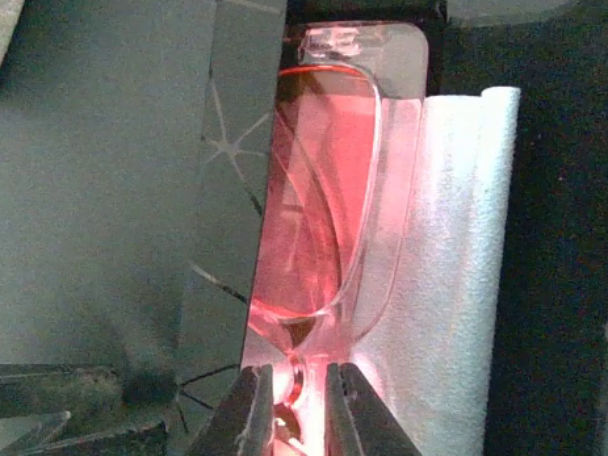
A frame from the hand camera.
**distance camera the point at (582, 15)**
11.3 cm

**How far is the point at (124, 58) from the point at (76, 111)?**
2.1 cm

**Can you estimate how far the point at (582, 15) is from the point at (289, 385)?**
10.1 cm

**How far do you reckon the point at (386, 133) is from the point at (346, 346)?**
4.3 cm

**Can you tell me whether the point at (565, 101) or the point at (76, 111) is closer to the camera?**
The point at (565, 101)

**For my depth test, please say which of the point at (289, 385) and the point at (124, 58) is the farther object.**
The point at (124, 58)

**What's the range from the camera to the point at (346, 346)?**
10.3 cm

